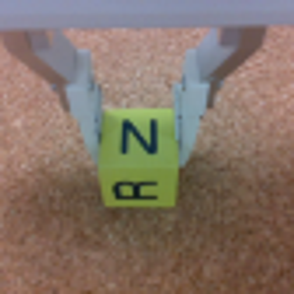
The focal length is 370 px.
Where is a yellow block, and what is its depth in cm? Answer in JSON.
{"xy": [138, 166], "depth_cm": 16.3}
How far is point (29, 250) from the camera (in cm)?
17.0
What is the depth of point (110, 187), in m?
0.176
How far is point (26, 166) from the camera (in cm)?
19.8
